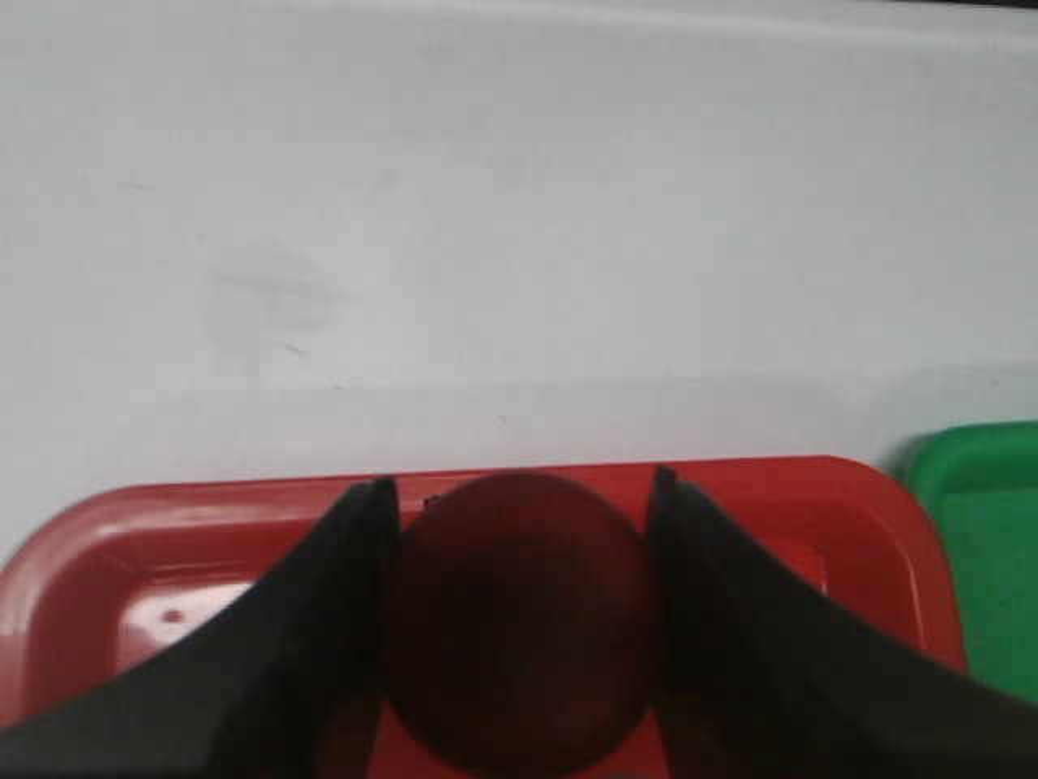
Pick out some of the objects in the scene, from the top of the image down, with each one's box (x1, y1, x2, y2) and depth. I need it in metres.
1. green tray: [905, 422, 1038, 703], 0.277 m
2. red tray: [0, 458, 965, 779], 0.217 m

